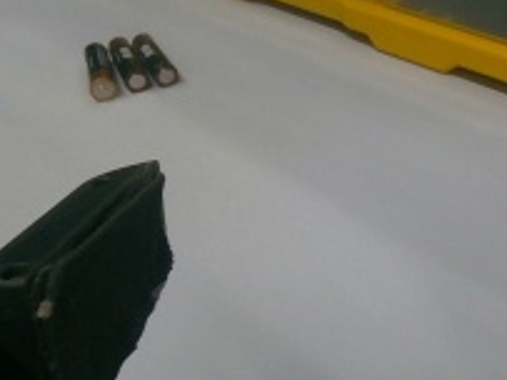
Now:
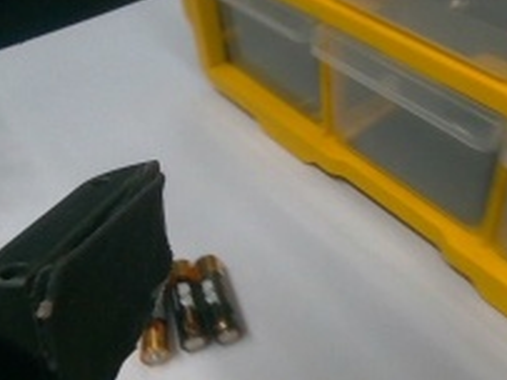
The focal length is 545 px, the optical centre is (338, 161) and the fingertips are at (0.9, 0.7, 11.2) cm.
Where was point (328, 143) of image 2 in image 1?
out of view
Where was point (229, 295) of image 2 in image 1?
[165, 56]
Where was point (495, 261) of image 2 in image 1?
[385, 10]
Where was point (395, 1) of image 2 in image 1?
out of view
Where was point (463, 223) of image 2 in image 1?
out of view
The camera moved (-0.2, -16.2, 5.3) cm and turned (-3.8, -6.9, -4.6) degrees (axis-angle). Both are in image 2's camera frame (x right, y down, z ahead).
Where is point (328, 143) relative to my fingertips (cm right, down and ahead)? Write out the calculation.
Match in image 1: out of view, so can't triangulate
Depth: about 34.6 cm
Right of the camera = (x - centre x) * depth / focal length = (328 - 338) * 34.6 / 545 = -0.6 cm
Down from the camera = (y - centre y) * depth / focal length = (143 - 161) * 34.6 / 545 = -1.1 cm
Offset = (right, down, depth) - fingertips = (-0.6, -1.1, 34.6) - (0.9, 0.7, 11.2) = (-1.5, -1.8, 23.4) cm
Would closing now pinch that exact spot? no
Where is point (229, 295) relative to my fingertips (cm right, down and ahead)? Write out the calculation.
Match in image 1: (165, 56)
Lens distortion: small
Without the rotation = (165, 56) rotated by (3.8, 6.9, 4.6) degrees = (243, 11)
Parallax in y = 11 - 295 = -284 px
Pixels from centre = 11 - 161 = -150 px
Depth = (focal length * move down - pixels from centre * move ahead) / parallax = (545 * (-16.2) - (-150) * 5.3) / (-284) = (-8829 - (-795)) / (-284) = -8034 / (-284) = 28.3 cm
Right of the camera = (x - centre x) * depth / focal length = (229 - 338) * 28.3 / 545 = -5.7 cm
Down from the camera = (y - centre y) * depth / focal length = (295 - 161) * 28.3 / 545 = 7.0 cm
Offset = (right, down, depth) - fingertips = (-5.7, 7.0, 28.3) - (0.9, 0.7, 11.2) = (-6.6, 6.3, 17.1) cm
Would closing now pinch that exact spot? no
